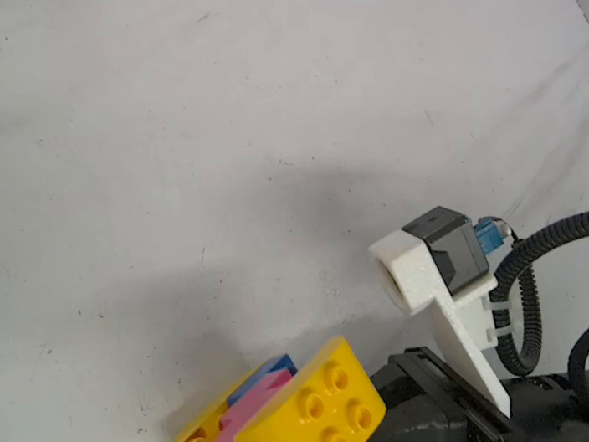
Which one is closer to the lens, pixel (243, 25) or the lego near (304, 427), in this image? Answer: The lego near (304, 427)
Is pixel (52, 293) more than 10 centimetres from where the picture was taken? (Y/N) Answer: Y
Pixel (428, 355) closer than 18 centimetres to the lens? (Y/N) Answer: N
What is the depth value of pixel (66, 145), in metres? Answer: 0.297 metres
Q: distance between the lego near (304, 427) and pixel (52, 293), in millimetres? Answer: 135 millimetres
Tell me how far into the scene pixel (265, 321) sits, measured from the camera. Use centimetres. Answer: 33.9 centimetres
